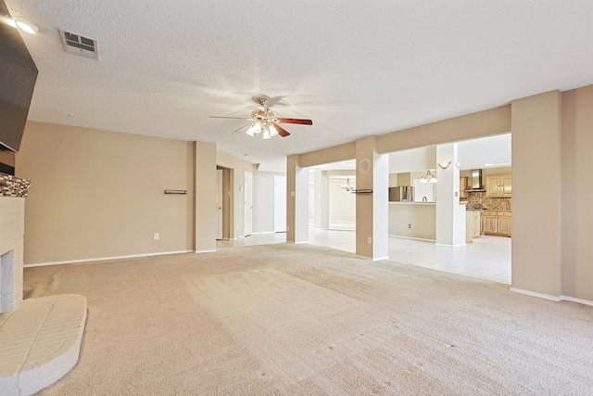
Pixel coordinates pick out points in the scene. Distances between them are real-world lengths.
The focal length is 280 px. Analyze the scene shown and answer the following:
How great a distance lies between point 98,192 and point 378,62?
526 centimetres

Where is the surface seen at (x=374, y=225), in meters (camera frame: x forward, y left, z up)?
(5.37, -1.52, -0.54)

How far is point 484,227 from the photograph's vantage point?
32.6 ft

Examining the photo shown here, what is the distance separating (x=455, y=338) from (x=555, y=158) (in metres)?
2.55

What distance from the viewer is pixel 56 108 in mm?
3947

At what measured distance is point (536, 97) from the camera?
3318 mm

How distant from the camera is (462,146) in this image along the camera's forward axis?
823 centimetres

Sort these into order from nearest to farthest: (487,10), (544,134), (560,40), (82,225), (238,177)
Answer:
(487,10)
(560,40)
(544,134)
(82,225)
(238,177)

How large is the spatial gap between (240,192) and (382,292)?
19.7ft

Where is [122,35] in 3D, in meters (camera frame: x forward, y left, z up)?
(2.18, 1.37, 1.28)

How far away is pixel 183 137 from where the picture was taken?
18.9 ft

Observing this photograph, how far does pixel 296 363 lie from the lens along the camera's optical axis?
1.86m

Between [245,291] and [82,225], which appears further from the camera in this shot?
[82,225]

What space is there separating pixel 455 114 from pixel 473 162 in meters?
5.07

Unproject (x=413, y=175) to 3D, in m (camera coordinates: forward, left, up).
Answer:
(11.34, -4.80, 0.91)

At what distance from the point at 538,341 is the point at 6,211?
14.5 feet

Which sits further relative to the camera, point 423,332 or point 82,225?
point 82,225

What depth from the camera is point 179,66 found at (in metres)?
2.67

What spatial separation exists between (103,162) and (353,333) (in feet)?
17.5

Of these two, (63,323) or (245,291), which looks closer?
(63,323)

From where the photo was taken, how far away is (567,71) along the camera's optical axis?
2.75m

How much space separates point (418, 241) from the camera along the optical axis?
7832 mm

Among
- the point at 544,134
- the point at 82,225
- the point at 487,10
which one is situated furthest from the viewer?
the point at 82,225
